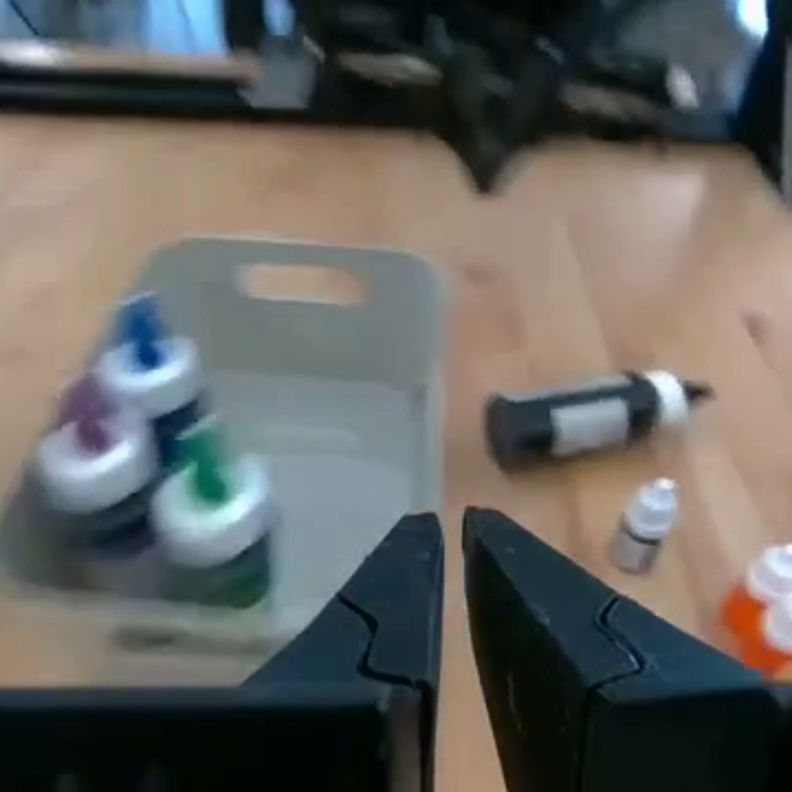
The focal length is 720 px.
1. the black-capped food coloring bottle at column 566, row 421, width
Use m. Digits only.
0.032
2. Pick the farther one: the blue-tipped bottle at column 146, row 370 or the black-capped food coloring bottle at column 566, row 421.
black-capped food coloring bottle
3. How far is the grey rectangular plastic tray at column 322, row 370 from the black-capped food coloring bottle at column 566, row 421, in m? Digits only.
0.129
